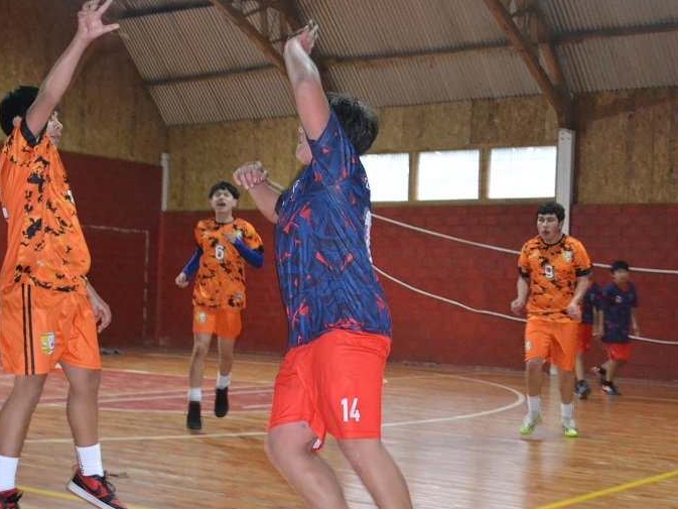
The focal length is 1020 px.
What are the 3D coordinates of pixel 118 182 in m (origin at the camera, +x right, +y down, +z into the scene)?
(-4.75, -1.54, 22.01)

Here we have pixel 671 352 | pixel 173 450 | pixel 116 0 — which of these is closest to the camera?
pixel 173 450

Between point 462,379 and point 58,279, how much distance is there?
12.1 m

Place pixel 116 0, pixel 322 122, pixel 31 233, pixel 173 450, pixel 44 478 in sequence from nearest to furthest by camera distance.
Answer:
1. pixel 322 122
2. pixel 31 233
3. pixel 44 478
4. pixel 173 450
5. pixel 116 0

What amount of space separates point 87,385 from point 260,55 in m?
16.2

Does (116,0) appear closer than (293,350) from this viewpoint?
No

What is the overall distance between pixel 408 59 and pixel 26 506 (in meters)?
14.7

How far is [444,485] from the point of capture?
261 inches

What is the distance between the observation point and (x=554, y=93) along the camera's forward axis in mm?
17302

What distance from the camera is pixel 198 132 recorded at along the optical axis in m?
22.7

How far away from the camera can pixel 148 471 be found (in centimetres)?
678

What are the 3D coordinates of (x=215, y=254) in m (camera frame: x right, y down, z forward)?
(-1.14, 0.00, 9.36)

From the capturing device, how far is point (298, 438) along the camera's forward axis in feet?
11.7

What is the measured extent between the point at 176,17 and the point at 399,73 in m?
4.89

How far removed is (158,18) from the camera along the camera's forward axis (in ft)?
69.0

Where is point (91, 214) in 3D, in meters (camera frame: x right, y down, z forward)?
(-5.18, -0.84, 21.35)

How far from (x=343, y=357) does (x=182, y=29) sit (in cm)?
1848

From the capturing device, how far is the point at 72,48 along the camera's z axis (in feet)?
14.6

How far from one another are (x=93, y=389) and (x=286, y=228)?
5.98 ft

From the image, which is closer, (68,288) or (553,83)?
(68,288)

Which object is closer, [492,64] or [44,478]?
[44,478]

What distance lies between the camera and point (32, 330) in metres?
4.71

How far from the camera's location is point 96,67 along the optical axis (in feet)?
70.2
